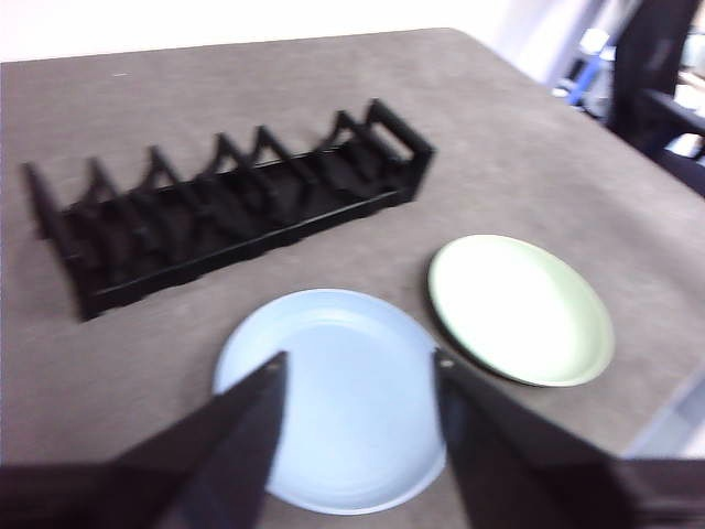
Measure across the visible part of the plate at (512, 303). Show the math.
Actual size ≈ 20.8 cm
Edge pixels: (434, 257), (607, 365)
Size in pixels = √((607 − 434)² + (365 − 257)²) = 204 px
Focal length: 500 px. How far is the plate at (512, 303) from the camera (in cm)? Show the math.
Depth = focal length × actual size / size in pixels = 500 × 20.8 / 204 = 51.0 cm
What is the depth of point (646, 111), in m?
1.468
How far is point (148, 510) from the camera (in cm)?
6.3
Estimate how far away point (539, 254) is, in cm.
61.2
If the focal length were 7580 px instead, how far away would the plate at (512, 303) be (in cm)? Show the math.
Depth = focal length × actual size / size in pixels = 7580 × 20.8 / 204 = 772.9 cm
